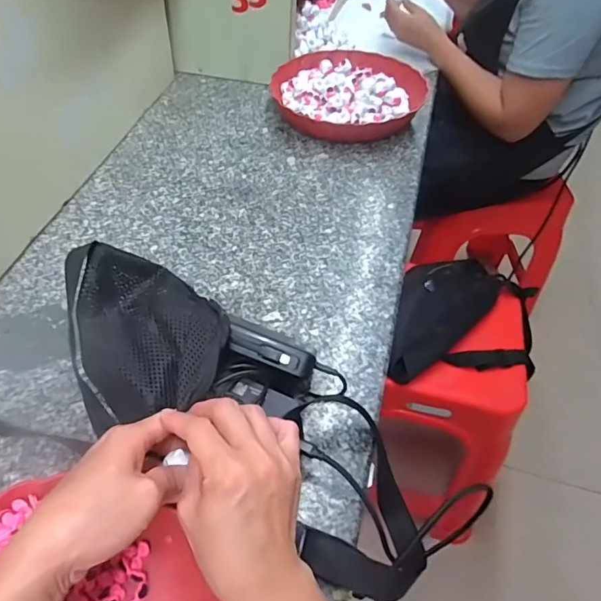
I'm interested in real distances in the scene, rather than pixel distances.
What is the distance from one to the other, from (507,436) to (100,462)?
2.239ft

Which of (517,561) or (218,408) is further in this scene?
(517,561)

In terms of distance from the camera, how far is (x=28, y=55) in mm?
476

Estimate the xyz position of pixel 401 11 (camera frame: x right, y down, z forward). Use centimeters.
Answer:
(18.8, -54.7, 87.8)

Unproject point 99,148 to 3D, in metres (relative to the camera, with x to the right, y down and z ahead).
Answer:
(-0.302, -0.227, 0.663)

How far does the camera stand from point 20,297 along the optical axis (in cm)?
50.0

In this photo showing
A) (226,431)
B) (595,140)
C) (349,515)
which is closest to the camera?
(226,431)

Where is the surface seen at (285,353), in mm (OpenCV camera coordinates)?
(-14, 45, 399)

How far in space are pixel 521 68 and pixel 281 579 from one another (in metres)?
0.818

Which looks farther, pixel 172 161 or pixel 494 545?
pixel 494 545

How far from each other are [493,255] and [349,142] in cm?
99.1

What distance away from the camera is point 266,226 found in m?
0.591

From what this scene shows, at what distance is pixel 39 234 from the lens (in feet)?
1.856

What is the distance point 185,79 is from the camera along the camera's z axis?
0.845m

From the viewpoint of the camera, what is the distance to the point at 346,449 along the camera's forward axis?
0.415 meters

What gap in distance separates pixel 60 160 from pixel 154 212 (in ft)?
0.457

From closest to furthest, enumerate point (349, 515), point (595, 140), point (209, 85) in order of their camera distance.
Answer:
point (349, 515), point (209, 85), point (595, 140)

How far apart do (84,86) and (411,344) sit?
0.609 metres

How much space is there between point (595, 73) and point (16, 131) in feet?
2.894

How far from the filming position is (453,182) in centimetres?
104.8

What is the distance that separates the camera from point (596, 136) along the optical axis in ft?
8.059

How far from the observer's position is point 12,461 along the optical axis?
390 mm

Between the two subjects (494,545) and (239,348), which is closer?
(239,348)
